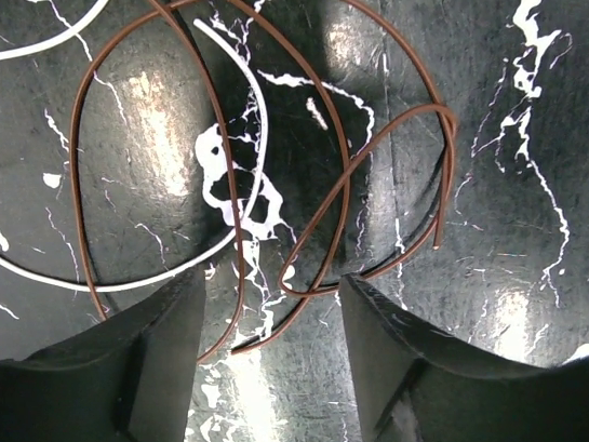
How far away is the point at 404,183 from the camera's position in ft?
0.47

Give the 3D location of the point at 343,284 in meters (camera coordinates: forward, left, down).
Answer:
(0.154, -0.018, 0.023)

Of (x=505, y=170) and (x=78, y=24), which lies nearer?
(x=78, y=24)

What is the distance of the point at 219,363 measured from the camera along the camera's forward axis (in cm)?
17.6

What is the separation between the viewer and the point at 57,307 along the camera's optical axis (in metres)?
0.16

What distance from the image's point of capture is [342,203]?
0.480 feet

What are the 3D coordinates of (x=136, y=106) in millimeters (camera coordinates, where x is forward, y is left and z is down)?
(130, 49, -36)

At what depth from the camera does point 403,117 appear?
0.13 metres

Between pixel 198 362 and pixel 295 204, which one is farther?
pixel 198 362

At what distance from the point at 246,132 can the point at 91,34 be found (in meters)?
0.05

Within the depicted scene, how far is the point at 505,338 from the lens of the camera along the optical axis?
175 mm

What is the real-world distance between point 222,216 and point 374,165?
0.06 meters

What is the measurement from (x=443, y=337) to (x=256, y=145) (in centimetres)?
8.1

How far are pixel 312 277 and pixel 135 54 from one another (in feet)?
0.31

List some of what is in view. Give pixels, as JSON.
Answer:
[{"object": "white cable", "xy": [265, 129]}]

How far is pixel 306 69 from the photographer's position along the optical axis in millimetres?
126

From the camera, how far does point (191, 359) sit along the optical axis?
128mm
